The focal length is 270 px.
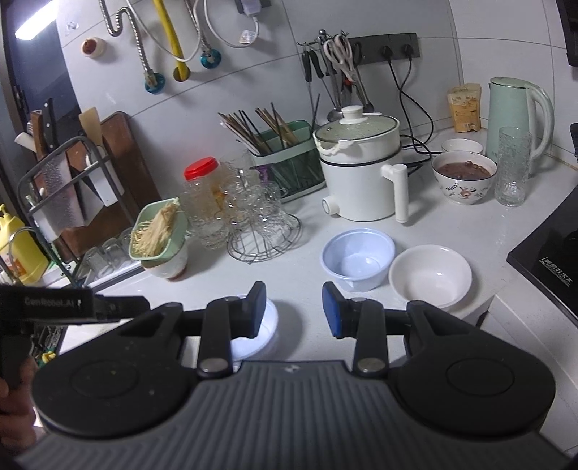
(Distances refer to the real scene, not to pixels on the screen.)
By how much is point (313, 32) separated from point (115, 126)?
58.3cm

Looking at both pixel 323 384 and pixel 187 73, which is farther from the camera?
pixel 187 73

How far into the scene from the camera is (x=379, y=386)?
48 millimetres

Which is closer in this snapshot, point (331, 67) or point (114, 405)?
point (114, 405)

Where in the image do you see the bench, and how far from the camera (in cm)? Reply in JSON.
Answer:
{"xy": [452, 232], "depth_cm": 43.8}

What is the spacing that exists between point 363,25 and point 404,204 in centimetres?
56.9

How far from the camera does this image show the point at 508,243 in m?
0.366

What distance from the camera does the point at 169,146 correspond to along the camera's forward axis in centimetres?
64.4

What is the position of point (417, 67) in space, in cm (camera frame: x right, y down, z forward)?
(41.2, -50.9, 70.8)

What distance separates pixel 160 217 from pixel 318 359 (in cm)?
37.2

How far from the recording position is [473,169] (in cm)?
49.9

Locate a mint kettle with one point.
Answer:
(516,116)

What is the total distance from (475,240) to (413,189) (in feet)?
0.723

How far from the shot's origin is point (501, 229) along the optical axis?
39.8 cm

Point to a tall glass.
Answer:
(512,165)

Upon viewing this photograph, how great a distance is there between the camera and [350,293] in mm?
401

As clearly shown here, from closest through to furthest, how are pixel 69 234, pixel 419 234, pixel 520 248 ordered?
1. pixel 520 248
2. pixel 419 234
3. pixel 69 234

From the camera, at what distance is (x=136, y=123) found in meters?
0.589

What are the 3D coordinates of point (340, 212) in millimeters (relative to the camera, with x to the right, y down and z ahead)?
(101, -21, 559)

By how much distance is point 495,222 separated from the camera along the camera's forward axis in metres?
0.416
